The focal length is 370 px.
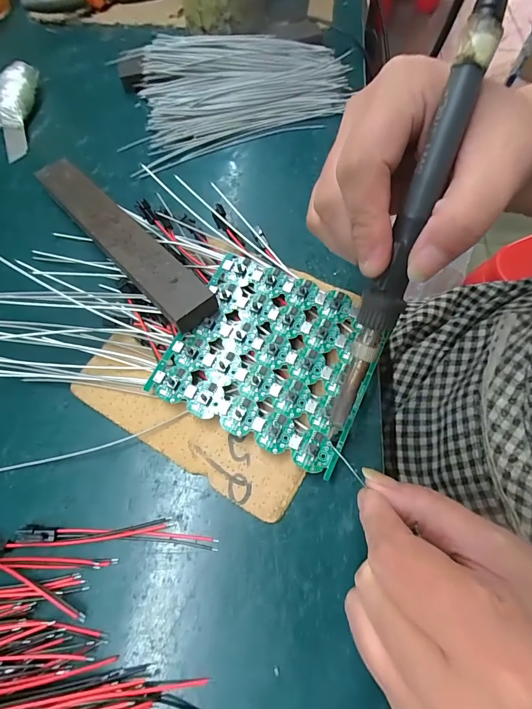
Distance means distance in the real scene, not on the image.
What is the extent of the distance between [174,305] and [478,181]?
0.535 ft

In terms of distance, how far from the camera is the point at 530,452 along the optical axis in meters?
0.23

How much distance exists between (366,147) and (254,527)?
18.5 cm

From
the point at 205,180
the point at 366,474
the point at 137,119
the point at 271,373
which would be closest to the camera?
the point at 366,474

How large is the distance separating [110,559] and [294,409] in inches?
4.92

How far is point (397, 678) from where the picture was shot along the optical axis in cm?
12.9

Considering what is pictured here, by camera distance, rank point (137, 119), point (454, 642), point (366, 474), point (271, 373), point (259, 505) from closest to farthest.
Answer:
point (454, 642), point (366, 474), point (259, 505), point (271, 373), point (137, 119)

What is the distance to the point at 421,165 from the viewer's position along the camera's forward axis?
5.92 inches

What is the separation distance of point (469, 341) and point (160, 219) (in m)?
0.27

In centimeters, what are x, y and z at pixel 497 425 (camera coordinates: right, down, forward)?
(15.7, 4.8, 25.4)

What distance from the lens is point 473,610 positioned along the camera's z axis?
0.12 metres

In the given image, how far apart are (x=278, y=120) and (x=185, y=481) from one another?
0.32 meters

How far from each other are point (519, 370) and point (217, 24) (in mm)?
430

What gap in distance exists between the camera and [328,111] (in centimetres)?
34.9

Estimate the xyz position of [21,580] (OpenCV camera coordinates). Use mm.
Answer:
(-124, 115, 189)

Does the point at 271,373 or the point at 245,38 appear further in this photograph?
the point at 245,38

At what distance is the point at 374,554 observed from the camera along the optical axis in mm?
139

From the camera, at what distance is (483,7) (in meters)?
0.13

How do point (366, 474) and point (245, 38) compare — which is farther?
point (245, 38)

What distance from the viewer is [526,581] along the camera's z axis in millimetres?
132

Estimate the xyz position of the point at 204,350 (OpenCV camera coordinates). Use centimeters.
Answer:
(-3.8, -0.3, 23.0)

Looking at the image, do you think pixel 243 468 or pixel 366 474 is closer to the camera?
pixel 366 474

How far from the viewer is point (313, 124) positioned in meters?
0.34
